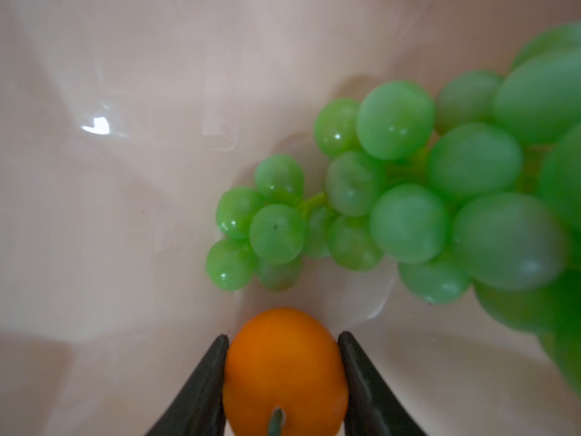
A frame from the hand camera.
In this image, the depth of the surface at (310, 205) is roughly 8.0 centimeters.
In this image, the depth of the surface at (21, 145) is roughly 6.6 centimeters.
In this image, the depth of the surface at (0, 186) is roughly 6.6 centimeters.
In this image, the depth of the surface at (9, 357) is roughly 7.3 centimeters.
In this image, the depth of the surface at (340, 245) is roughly 7.5 centimeters.
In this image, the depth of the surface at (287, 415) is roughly 7.0 centimeters.
